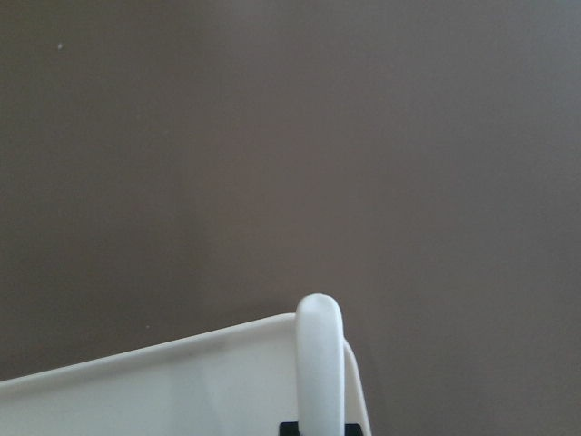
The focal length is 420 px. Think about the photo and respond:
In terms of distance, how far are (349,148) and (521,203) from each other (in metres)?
0.109

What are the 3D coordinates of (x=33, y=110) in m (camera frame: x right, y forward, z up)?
(-0.145, 0.237, 0.062)

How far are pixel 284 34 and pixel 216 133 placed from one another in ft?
0.244

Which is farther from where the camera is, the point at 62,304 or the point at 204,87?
the point at 204,87

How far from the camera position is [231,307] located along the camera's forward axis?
0.233 meters

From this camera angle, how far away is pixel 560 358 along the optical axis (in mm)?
246

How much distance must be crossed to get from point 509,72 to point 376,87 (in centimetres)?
8.7

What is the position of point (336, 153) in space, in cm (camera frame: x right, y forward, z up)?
(2.7, 24.9, 3.9)

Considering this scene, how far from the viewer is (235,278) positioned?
0.235 m

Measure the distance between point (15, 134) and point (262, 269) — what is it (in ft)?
0.515

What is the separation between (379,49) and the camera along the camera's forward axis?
0.848ft

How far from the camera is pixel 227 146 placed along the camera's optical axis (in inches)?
9.60

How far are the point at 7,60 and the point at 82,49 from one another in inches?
1.64

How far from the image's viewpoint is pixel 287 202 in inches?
9.57

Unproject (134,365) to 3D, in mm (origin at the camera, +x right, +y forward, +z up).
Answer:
(-82, 223, -76)

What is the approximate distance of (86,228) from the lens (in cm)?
23.2

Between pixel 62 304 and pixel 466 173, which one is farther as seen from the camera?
pixel 466 173

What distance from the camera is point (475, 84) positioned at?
0.857 ft

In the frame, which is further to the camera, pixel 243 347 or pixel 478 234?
pixel 478 234

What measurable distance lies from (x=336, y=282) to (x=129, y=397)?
126 millimetres

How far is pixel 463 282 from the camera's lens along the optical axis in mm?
246
